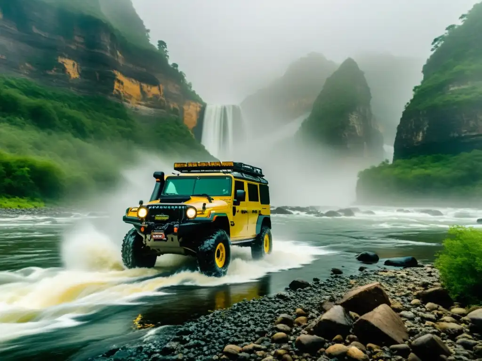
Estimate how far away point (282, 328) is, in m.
5.238
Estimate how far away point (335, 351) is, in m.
4.402
